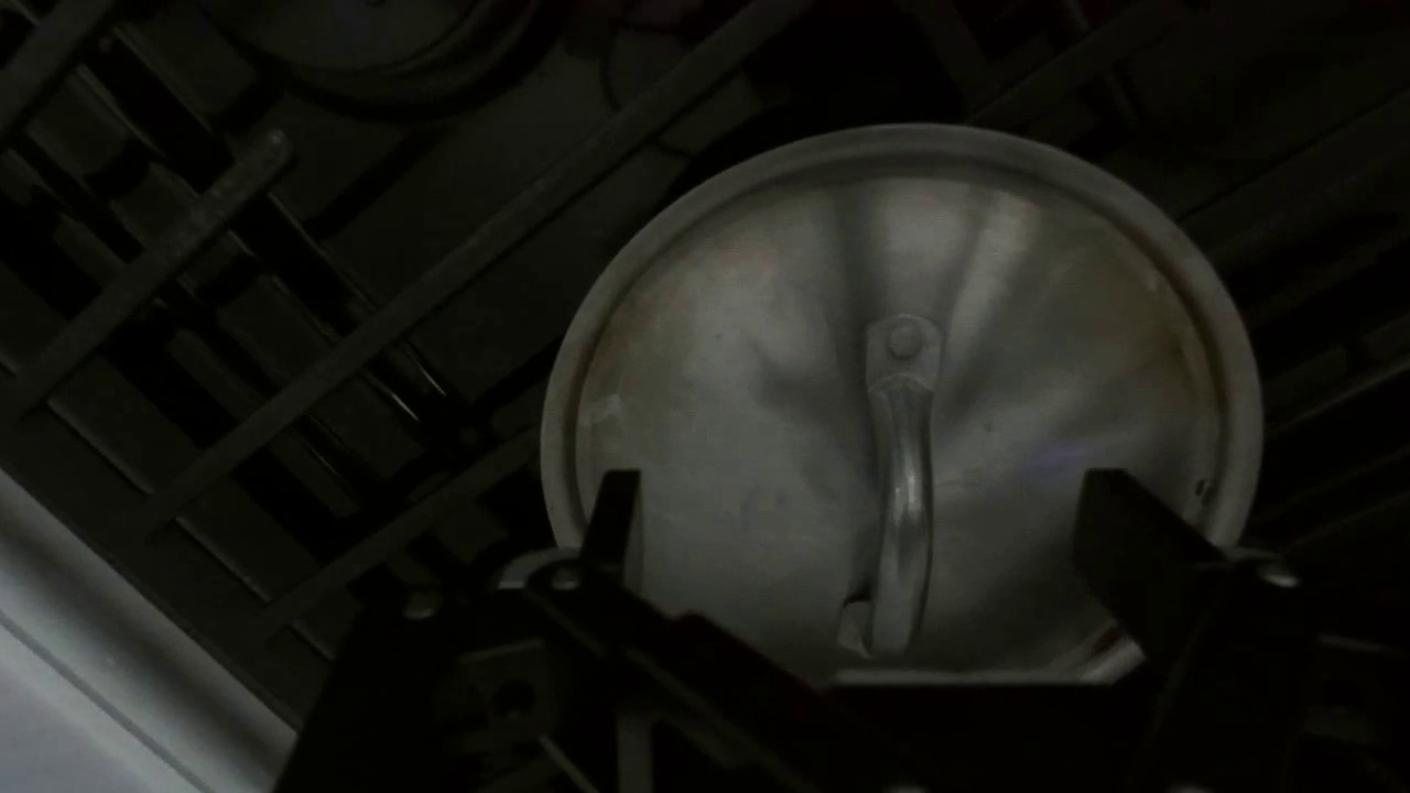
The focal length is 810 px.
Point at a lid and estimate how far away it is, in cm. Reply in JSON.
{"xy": [912, 326], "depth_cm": 20.1}
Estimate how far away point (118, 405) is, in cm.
25.5
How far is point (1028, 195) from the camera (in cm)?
18.9
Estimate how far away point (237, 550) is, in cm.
27.0
